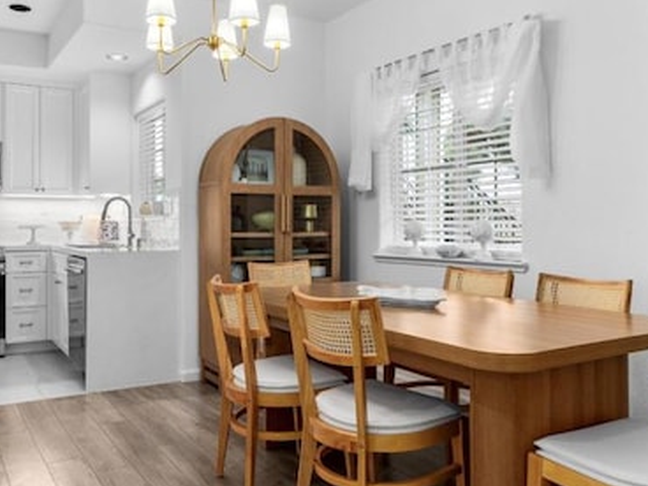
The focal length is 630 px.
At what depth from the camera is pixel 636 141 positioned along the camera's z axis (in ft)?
9.79

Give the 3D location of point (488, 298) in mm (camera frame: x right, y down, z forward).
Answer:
(724, 242, 2867)

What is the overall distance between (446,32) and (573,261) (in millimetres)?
1648

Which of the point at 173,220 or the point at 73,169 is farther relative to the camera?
the point at 73,169

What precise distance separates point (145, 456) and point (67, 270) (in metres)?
2.07

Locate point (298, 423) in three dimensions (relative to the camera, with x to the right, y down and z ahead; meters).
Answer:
(-0.12, 0.82, 2.91)

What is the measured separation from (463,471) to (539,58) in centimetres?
216

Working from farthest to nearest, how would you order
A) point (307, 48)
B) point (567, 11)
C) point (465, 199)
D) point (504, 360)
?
point (307, 48) > point (465, 199) > point (567, 11) > point (504, 360)

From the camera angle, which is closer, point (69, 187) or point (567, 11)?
point (567, 11)

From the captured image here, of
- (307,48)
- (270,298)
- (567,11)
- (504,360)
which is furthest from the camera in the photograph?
(307,48)

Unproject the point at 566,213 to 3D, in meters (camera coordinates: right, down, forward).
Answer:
(1.23, -0.15, 3.31)

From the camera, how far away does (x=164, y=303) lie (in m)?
4.35

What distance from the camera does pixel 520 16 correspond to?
3.49 m

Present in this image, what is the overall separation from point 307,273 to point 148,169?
233cm

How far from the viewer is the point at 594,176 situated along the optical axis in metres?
3.17

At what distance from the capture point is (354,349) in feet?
6.40

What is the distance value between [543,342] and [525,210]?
1802mm

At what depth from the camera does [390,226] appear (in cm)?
458

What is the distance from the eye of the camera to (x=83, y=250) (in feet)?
14.2

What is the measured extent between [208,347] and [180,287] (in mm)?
475

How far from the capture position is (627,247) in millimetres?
3045

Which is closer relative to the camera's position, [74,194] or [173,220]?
[173,220]

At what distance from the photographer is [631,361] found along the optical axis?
3064 mm
